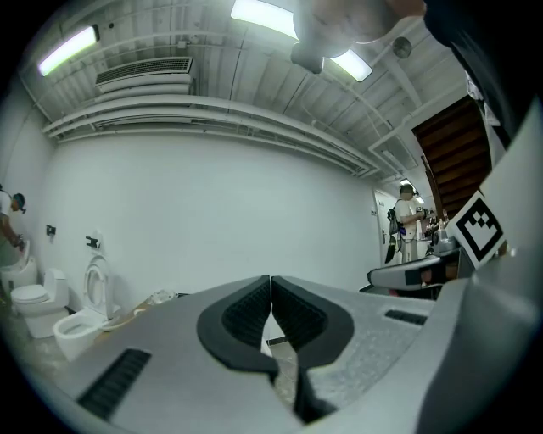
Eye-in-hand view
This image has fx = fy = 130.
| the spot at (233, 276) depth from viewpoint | 1.15 m |
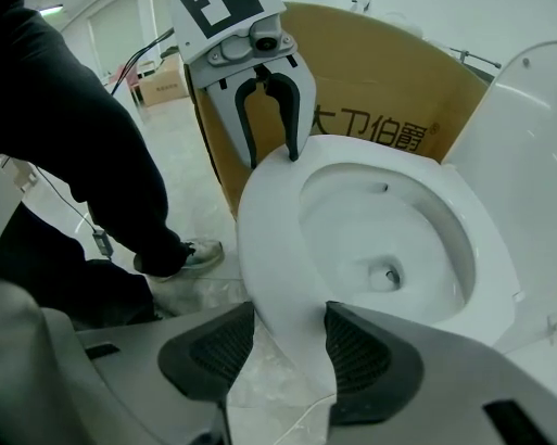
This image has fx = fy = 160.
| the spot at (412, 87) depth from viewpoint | 0.21 m |
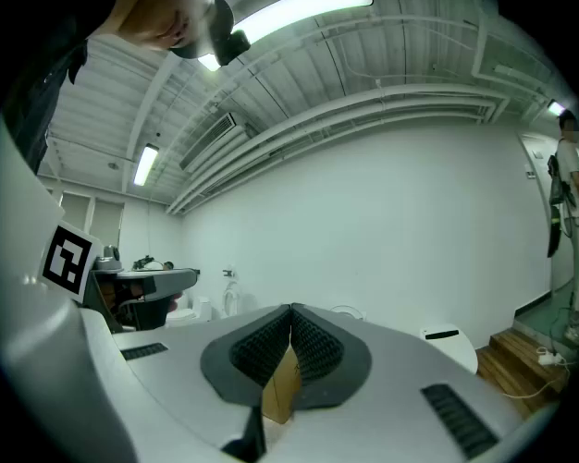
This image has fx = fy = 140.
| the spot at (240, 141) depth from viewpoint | 1.44 m |
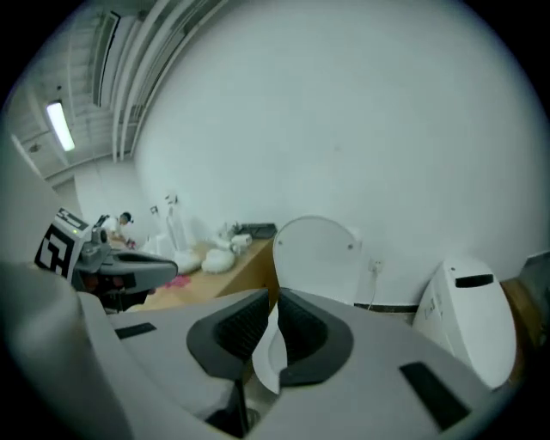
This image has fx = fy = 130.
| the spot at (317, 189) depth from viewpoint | 0.62 m |
